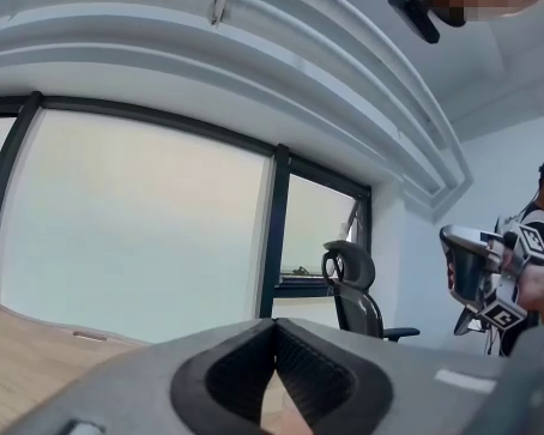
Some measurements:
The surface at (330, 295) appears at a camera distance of 1171 millimetres.
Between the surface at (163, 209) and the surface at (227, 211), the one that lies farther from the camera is the surface at (227, 211).
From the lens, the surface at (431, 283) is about 1490 millimetres away.
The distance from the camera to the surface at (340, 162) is 1241 millimetres.
